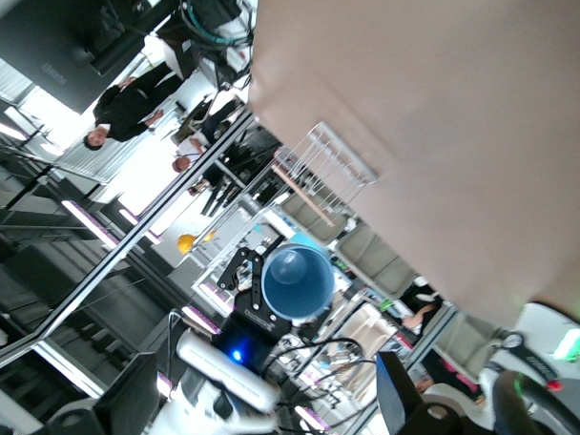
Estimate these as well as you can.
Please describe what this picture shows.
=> The picture shows a tilted view of a robotics workspace, with a robotic gripper holding a blue cup near a white wire rack on a plain beige surface, while people, metal framing and pink-tinted lights appear in the background.
Estimate depth: pixel <558, 182>. Answer in a sentence.
=> That's 54.5 centimeters.
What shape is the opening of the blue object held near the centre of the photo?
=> The opening is round.
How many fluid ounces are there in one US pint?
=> There are 16 US fluid ounces in one US pint.
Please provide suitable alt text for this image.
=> A robot arm grips a blue cup beside a wire rack in a busy indoor workspace, seen at a tilted angle.
